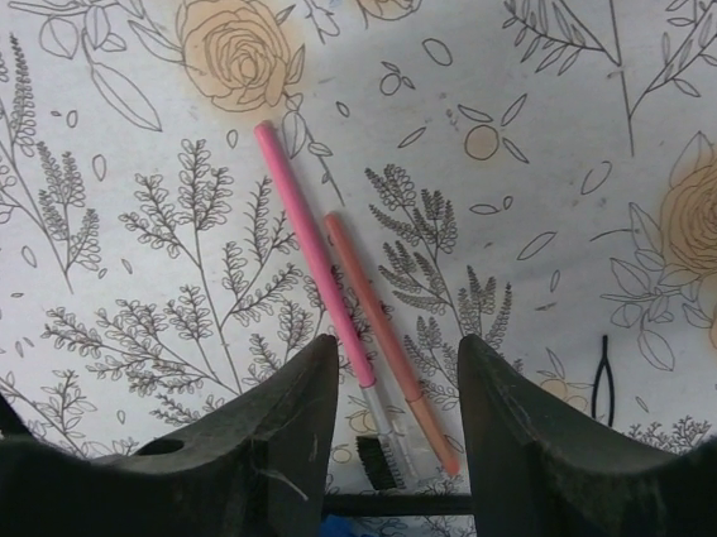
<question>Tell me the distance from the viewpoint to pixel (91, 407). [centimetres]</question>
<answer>Somewhere near 18.7 centimetres.</answer>
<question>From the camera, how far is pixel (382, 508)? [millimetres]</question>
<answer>Close to 199 millimetres.</answer>
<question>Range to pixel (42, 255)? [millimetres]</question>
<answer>Roughly 163 millimetres from the viewpoint.</answer>
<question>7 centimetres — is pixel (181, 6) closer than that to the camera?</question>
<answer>no</answer>
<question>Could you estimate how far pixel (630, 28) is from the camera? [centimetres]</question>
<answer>The depth is 12.9 centimetres.</answer>
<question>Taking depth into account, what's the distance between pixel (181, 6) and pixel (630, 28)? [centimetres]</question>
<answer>It comes to 10.8 centimetres.</answer>
